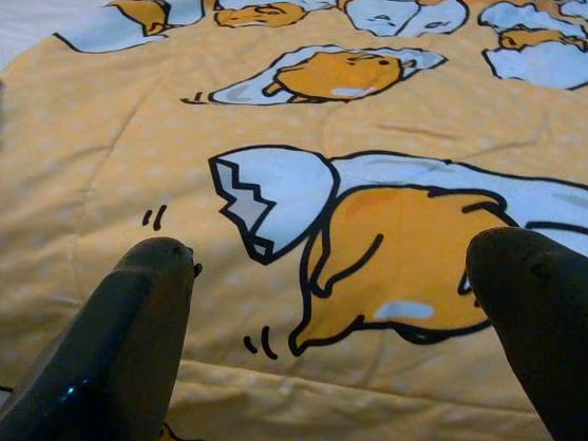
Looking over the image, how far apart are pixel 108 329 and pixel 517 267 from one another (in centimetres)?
7.3

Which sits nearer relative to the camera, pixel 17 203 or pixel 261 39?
pixel 17 203

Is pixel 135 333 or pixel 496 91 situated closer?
pixel 135 333

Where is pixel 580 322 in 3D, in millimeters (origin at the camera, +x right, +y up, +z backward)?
(45, -16, -65)

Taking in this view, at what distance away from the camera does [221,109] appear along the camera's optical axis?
40.7 cm

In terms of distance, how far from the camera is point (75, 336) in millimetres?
63

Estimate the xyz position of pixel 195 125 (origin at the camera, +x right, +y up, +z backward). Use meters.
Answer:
(-0.088, 0.086, -0.387)

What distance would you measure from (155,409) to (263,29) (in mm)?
579

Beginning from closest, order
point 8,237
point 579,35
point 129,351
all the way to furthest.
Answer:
point 129,351 → point 8,237 → point 579,35

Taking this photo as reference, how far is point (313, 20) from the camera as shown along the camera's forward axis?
0.60m

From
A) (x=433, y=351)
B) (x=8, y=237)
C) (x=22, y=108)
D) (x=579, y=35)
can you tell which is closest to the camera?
(x=433, y=351)

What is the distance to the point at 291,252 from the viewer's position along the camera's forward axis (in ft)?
0.99

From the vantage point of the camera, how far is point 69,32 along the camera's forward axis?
0.52 meters

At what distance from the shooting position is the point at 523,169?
12.94 inches

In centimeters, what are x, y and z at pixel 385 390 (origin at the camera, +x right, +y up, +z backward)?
(6.2, -11.6, -28.5)

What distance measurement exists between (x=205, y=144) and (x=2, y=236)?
17.4cm

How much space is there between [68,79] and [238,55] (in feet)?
0.61

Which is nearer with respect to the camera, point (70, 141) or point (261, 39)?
point (70, 141)

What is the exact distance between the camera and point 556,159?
0.34 m

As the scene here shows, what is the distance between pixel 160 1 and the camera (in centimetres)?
60.4

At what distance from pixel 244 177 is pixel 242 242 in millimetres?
58

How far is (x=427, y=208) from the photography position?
0.31 metres

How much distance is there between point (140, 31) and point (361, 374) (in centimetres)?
50.8
